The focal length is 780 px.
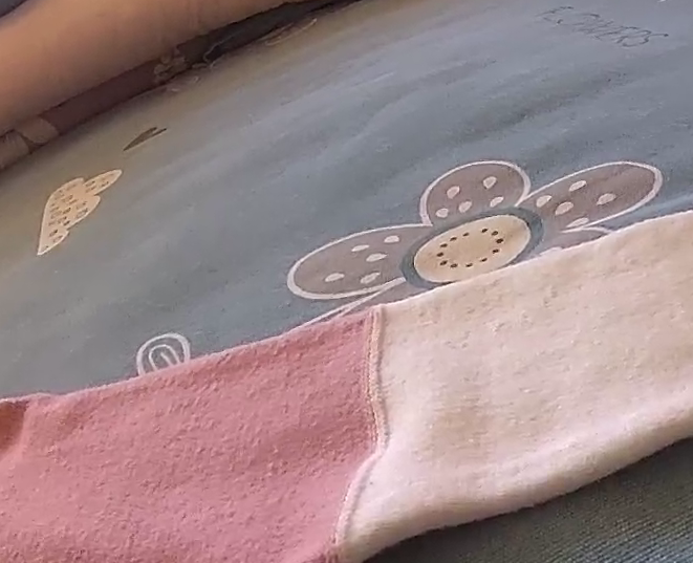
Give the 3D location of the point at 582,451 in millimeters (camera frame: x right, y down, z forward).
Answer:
(58, 41, 183)

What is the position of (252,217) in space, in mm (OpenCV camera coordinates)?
(-51, -35, 418)

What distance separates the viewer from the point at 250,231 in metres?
0.40

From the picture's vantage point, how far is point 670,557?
0.16 metres

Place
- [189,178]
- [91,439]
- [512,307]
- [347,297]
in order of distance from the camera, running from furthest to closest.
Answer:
1. [189,178]
2. [347,297]
3. [91,439]
4. [512,307]

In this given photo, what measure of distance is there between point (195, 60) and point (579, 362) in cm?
72.0

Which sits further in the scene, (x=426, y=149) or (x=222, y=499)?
(x=426, y=149)

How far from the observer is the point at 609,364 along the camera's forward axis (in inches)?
8.32

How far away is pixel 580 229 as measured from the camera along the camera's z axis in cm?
29.0

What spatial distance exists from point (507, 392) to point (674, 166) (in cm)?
14.6

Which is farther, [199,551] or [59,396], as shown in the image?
[59,396]

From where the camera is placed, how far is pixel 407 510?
0.19 metres

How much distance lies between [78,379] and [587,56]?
0.33 m

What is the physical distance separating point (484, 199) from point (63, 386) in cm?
21.0

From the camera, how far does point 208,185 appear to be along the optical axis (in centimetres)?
48.4

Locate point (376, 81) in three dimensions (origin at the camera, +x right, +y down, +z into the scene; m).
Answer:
(0.018, -0.138, 0.527)

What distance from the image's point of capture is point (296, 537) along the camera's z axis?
0.20 meters

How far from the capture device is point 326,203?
398 millimetres

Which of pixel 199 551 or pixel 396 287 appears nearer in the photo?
pixel 199 551

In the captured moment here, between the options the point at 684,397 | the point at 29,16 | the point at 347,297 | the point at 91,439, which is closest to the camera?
the point at 684,397

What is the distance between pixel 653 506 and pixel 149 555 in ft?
0.48

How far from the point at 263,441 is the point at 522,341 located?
0.290 feet

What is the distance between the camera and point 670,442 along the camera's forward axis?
0.18 m
